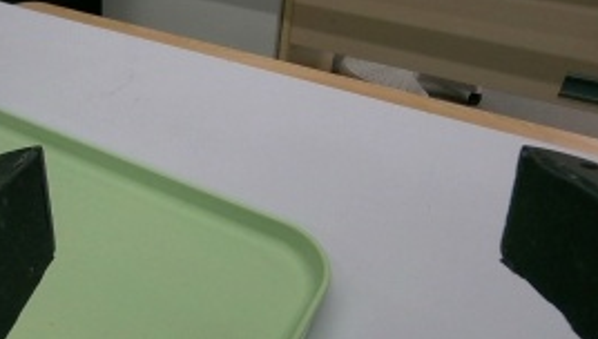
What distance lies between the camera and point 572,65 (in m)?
1.259

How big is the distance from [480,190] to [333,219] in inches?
4.23

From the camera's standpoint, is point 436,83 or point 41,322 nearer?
point 41,322

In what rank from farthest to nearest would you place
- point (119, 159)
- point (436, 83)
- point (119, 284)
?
point (436, 83), point (119, 159), point (119, 284)

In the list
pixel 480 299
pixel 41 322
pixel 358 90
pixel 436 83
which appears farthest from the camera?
pixel 436 83

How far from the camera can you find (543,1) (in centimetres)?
121.4

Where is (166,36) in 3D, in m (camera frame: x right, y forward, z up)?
(-0.167, 0.585, 0.167)

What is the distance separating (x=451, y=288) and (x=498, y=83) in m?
1.229

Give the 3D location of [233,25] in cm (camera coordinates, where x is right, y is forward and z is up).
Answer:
(-21.5, 154.1, 46.9)

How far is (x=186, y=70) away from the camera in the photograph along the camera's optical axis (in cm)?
44.8

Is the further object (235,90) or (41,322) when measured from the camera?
(235,90)

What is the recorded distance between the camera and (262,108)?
0.393m

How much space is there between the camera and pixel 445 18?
4.323 ft

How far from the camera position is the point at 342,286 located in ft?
0.765

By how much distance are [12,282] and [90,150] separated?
8.87 inches

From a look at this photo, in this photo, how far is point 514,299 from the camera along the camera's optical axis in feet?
0.798

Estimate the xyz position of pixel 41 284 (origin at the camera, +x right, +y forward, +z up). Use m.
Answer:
(-0.111, 0.199, -0.050)

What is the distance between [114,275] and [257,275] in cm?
6.5

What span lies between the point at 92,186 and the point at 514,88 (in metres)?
1.288

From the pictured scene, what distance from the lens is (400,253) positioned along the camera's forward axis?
0.261 metres

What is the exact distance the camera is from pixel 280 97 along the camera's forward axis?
16.48 inches

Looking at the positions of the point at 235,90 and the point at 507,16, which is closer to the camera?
the point at 235,90

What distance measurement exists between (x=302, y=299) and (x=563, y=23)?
1.249m
